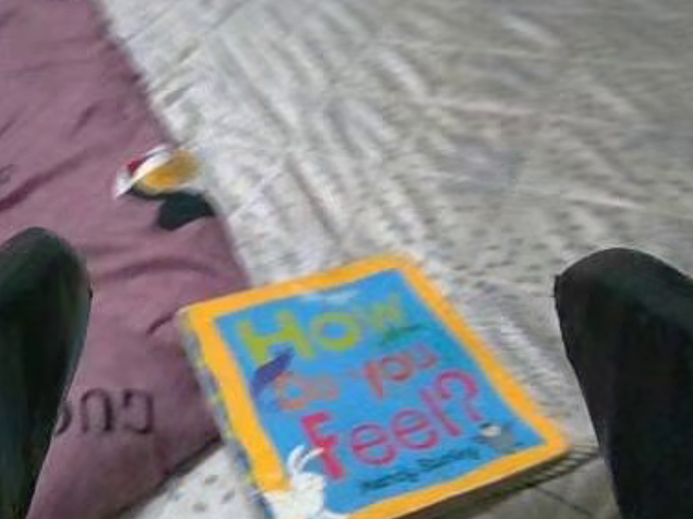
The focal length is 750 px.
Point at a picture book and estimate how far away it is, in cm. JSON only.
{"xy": [366, 394], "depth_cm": 42.9}
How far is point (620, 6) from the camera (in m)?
0.74
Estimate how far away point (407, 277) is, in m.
0.51
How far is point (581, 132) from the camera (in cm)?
60.3
